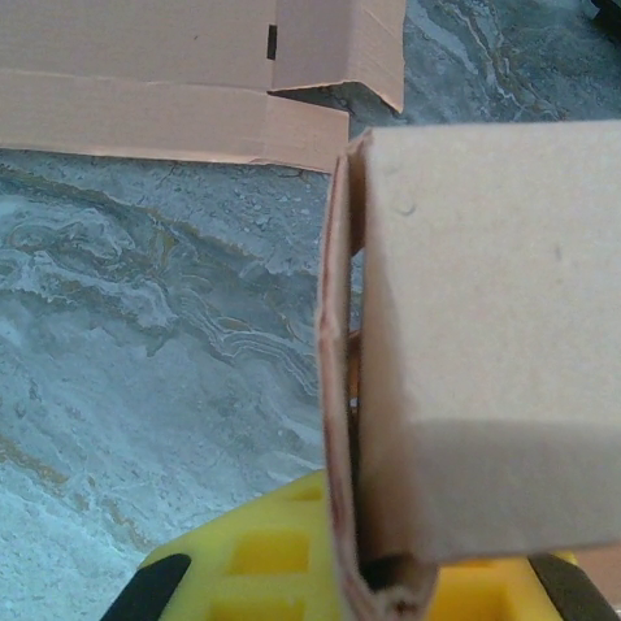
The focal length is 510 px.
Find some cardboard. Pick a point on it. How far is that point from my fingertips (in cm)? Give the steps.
Where the fingertips would meet: at (356, 501), depth ~ 9.3 cm
Cardboard: at (557, 386), depth ~ 4.9 cm
Ahead = object depth - fingertip depth = 4.9 - 9.3 = -4.4 cm
Right of the fingertips ~ 1.9 cm
Down from the fingertips ~ -2.8 cm
Total distance = sqrt(ahead**2 + right**2 + down**2) = sqrt((-4.4)**2 + 1.9**2 + (-2.8)**2) = 5.6 cm
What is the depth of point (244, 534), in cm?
6.9
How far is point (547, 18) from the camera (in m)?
0.302
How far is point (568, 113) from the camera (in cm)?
29.2
